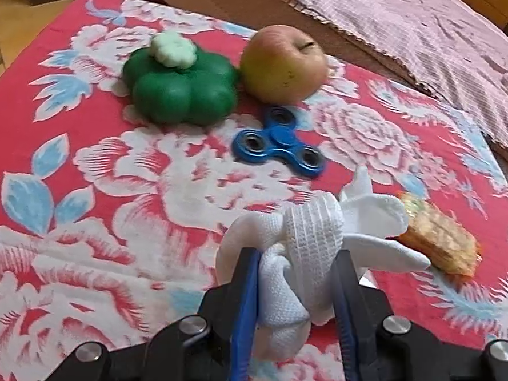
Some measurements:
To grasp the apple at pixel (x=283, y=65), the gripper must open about 6.7 cm.
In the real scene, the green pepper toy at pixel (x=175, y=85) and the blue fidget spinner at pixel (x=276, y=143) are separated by 8.6 cm, point to point.
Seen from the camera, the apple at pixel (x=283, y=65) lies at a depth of 26.3 cm.
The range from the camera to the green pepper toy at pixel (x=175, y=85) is 23.3 cm.
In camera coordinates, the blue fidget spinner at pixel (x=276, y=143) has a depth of 26.3 cm.
